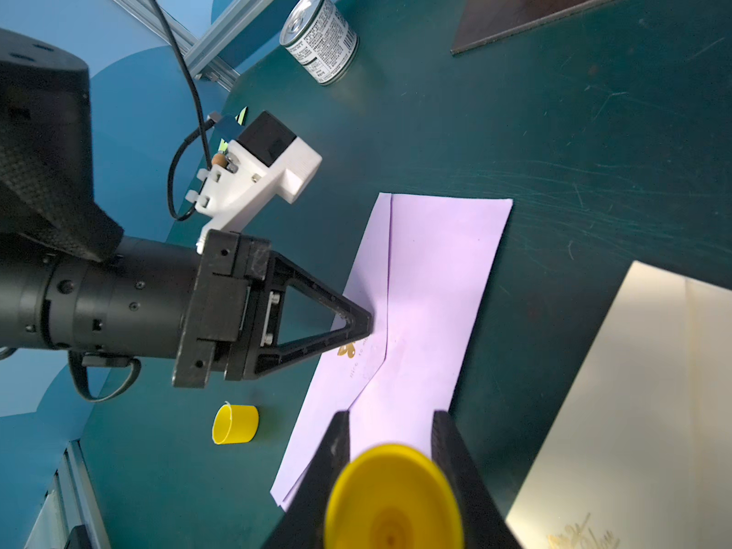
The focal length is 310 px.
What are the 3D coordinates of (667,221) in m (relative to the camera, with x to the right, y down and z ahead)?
(0.137, -0.022, 0.131)

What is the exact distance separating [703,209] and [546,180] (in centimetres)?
6.8

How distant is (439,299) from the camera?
19.3cm

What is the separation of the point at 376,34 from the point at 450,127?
0.673ft

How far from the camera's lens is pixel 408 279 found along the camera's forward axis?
0.700 feet

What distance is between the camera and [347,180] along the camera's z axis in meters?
0.296

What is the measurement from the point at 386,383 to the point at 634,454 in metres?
0.122

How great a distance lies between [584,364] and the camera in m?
0.136

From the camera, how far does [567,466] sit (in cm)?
13.0

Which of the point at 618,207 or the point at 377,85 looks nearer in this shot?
the point at 618,207

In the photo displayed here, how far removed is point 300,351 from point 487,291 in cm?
11.4

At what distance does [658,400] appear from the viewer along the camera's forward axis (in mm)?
118

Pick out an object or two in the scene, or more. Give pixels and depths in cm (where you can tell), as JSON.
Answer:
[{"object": "purple envelope", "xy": [441, 284], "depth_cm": 19.6}, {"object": "cap", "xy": [235, 424], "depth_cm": 25.7}, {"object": "glue stick", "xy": [390, 499]}]

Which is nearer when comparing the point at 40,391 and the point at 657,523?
the point at 657,523

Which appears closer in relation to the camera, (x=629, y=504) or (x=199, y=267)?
(x=629, y=504)

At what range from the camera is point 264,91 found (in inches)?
21.03

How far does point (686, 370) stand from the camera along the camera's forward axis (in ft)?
0.377

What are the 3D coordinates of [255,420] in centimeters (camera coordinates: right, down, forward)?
(-9.0, 11.1, 26.5)
